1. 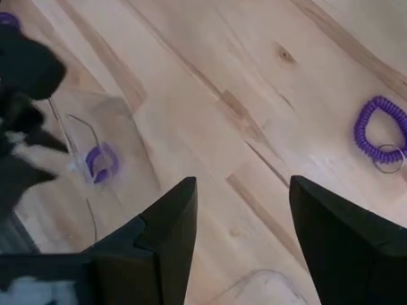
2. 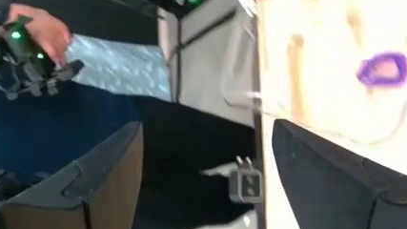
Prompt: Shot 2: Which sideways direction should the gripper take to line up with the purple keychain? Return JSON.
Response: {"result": "right"}

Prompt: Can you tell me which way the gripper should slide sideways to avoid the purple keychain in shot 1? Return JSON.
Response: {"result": "left"}

